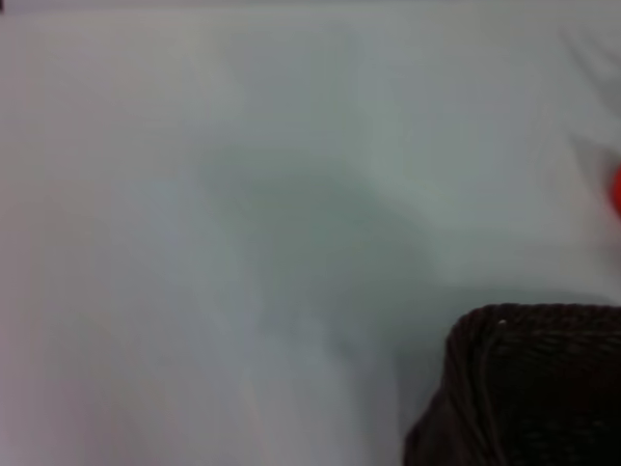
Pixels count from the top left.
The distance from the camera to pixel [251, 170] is four hundred six millimetres.
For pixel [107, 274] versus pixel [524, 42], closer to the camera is pixel [107, 274].
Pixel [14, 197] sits three hundred forty-three millimetres from the camera.
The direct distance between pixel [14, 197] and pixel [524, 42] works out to four hundred sixty-six millimetres.
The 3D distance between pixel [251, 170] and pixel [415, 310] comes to one hundred thirty-six millimetres.
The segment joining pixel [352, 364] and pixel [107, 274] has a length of one hundred forty-three millimetres.
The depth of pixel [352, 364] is three hundred fifty-eight millimetres.
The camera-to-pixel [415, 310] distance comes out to three hundred ninety-two millimetres.
